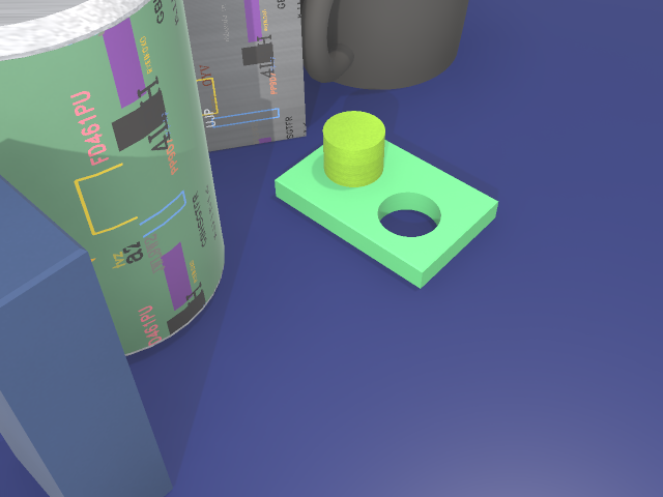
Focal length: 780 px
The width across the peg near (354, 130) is 0.8 inches.
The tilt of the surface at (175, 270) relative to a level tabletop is 90°.
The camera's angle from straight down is 42°.
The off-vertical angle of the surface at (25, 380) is 0°.
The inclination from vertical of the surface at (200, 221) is 0°.
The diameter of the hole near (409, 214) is 0.8 inches.
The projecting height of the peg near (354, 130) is 0.6 inches.
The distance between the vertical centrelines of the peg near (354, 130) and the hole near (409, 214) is 1.2 inches.
